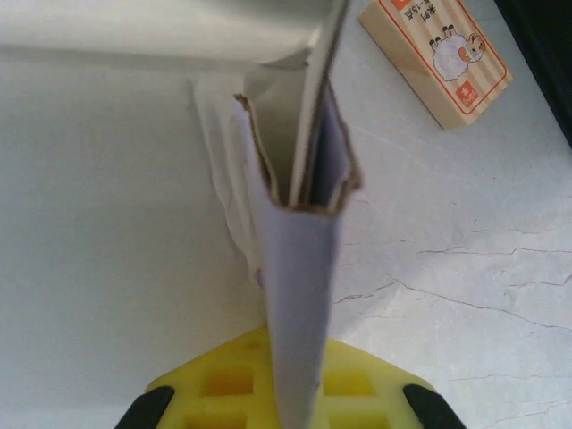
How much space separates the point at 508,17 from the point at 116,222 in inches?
7.09

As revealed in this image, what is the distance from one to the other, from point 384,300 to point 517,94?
4.31 inches

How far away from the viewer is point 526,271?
0.163 metres

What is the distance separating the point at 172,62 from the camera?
0.122m

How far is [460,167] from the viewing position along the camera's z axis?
15.1 cm

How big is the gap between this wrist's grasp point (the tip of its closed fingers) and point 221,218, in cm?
5.6

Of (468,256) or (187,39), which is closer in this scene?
(187,39)

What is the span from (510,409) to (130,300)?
18.0 cm

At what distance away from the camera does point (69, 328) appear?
0.121 m

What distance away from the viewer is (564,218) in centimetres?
16.6

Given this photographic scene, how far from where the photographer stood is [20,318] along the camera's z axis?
11.7 cm

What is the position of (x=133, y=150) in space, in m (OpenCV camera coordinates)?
(-0.052, -0.023, 0.122)

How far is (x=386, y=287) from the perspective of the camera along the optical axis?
147mm

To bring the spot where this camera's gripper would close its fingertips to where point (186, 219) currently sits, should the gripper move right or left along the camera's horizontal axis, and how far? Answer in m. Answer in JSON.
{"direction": "left", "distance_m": 0.036}

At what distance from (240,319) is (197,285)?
2.1 centimetres

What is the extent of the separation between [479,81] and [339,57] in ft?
0.179

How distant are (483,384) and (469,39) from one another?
5.90 inches

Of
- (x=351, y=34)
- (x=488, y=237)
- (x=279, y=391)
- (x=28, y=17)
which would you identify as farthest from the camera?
(x=488, y=237)

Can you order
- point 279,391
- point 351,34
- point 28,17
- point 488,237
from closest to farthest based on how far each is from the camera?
point 279,391, point 28,17, point 351,34, point 488,237

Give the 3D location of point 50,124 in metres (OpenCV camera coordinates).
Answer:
(-0.077, -0.030, 0.115)

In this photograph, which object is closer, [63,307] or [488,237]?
[63,307]

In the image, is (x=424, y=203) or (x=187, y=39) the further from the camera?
(x=424, y=203)

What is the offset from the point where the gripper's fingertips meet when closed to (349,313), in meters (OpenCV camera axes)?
(0.026, 0.005, 0.051)

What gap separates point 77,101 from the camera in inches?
4.59

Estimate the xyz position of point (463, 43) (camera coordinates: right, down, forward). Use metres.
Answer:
(0.068, -0.065, 0.131)

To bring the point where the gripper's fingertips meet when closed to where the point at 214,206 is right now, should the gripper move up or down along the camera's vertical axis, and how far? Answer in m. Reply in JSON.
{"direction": "up", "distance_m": 0.038}

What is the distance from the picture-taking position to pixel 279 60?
129 millimetres
